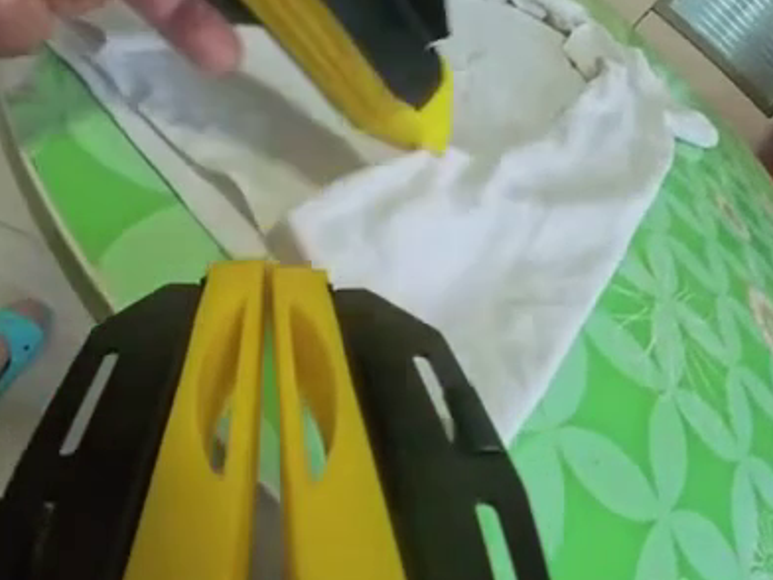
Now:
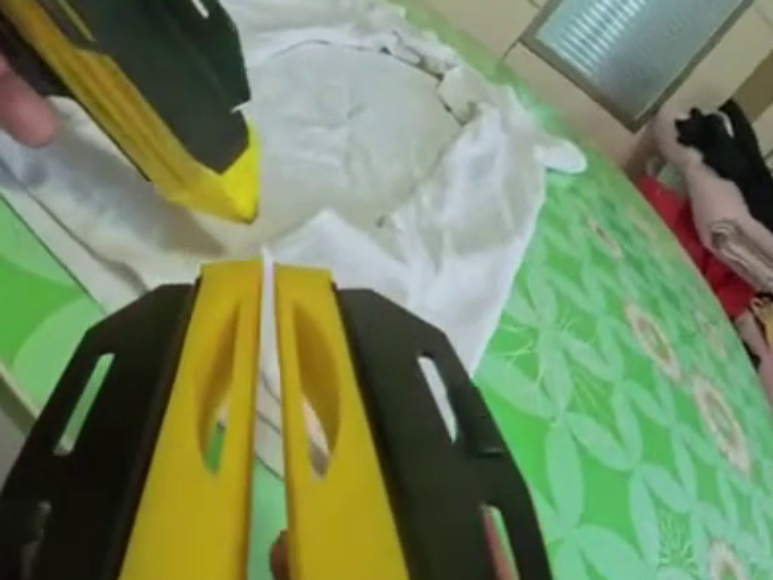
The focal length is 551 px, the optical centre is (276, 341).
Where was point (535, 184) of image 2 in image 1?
[662, 150]
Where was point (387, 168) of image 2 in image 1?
[505, 113]
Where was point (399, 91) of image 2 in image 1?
[522, 42]
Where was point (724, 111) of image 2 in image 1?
out of view
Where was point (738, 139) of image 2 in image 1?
out of view
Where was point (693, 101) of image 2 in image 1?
out of view
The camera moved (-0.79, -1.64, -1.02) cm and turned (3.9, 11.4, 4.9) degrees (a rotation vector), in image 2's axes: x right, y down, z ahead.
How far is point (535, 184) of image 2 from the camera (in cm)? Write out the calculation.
Same point in image 1: (662, 150)
Lens distortion: too large to triangulate
Depth by eye ~ 53.3 cm
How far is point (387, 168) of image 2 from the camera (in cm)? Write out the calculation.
Same point in image 1: (505, 113)
Lens distortion: too large to triangulate
Depth by eye ~ 39.6 cm
